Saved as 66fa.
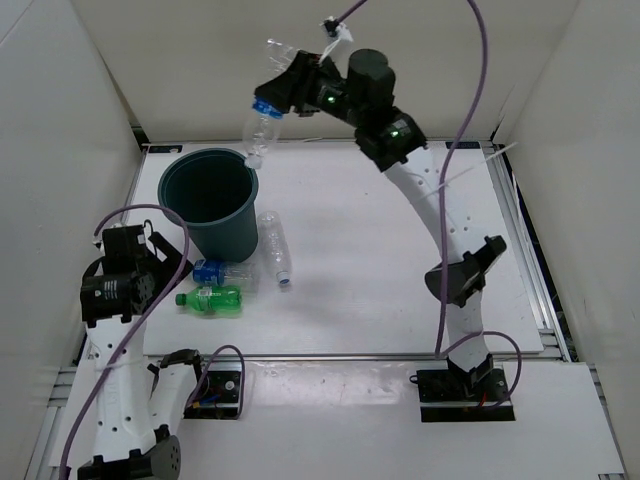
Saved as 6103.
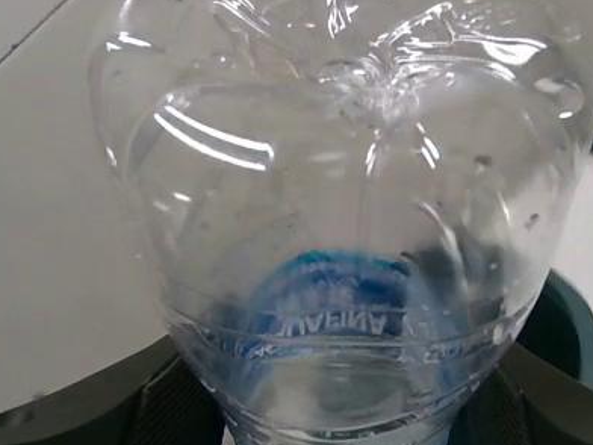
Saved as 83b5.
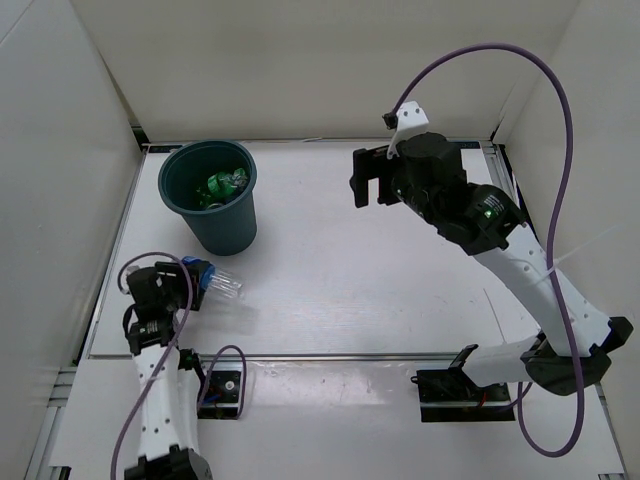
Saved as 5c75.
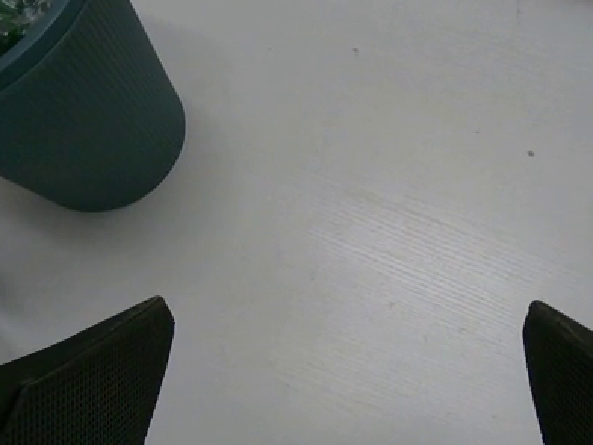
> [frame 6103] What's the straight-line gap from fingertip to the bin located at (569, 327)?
281 mm.
